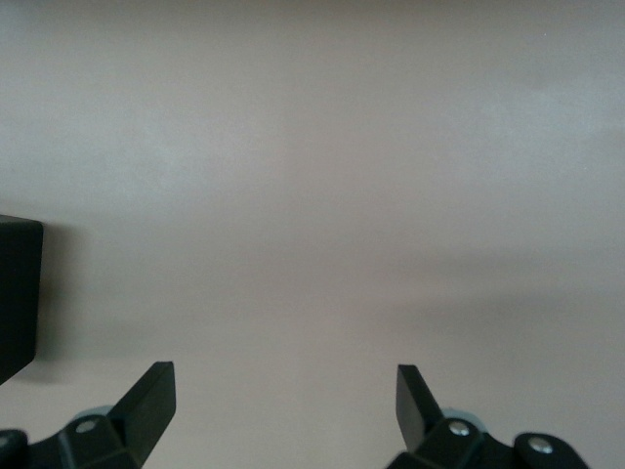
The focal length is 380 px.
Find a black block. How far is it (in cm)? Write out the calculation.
Pixel: (20, 234)
Edge pixels: (21, 219), (21, 368)
Size in pixels = 368 - 219 = 149 px
Real size ≈ 21.5 cm
Depth = focal length · real size / size in pixels = 380 · 21.5 / 149 = 54.8 cm
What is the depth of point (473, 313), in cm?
56.2
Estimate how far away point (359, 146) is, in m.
0.54
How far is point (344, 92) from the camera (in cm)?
53.4
